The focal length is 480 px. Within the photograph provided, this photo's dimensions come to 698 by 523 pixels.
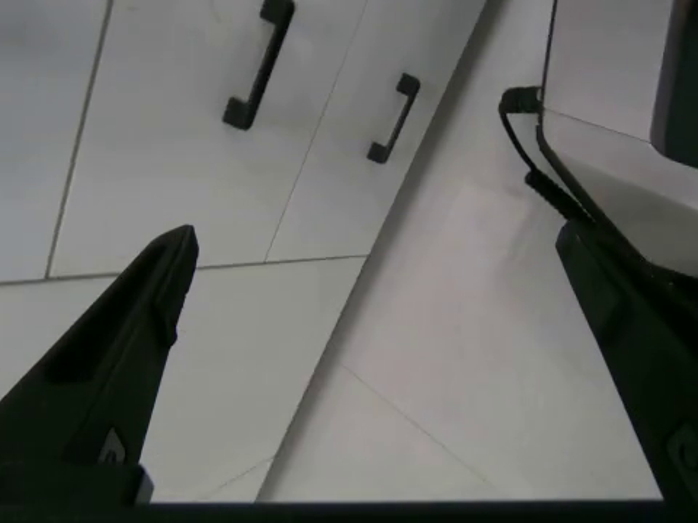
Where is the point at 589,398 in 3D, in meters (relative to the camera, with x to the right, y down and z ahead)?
(0.321, 0.183, 0.630)

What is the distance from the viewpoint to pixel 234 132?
0.39 m

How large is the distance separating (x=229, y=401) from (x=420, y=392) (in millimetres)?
327

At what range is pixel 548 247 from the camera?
2.142ft

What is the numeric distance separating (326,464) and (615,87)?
2.422 feet

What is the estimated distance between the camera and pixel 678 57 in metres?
0.40

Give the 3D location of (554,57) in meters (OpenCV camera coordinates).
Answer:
(0.186, -0.184, 0.432)

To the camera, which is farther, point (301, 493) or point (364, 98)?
point (301, 493)

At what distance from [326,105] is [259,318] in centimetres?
23.8

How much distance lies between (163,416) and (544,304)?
0.50 meters

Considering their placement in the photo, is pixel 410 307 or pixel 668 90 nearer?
pixel 668 90

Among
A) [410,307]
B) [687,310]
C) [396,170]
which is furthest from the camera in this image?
[410,307]

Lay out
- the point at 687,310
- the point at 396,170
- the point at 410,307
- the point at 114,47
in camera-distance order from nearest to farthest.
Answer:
the point at 687,310 < the point at 114,47 < the point at 396,170 < the point at 410,307

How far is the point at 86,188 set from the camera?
320mm

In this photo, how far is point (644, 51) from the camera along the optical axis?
398 millimetres

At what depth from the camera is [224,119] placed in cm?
36.9

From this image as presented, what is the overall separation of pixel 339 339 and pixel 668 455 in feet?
2.00

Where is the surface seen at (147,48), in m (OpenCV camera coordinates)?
(-0.128, -0.135, 0.305)

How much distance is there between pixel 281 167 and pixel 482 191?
365 mm

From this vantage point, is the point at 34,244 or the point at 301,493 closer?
the point at 34,244

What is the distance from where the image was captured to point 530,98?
1.564 ft

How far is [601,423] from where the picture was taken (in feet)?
2.04

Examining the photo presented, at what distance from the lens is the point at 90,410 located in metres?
0.07
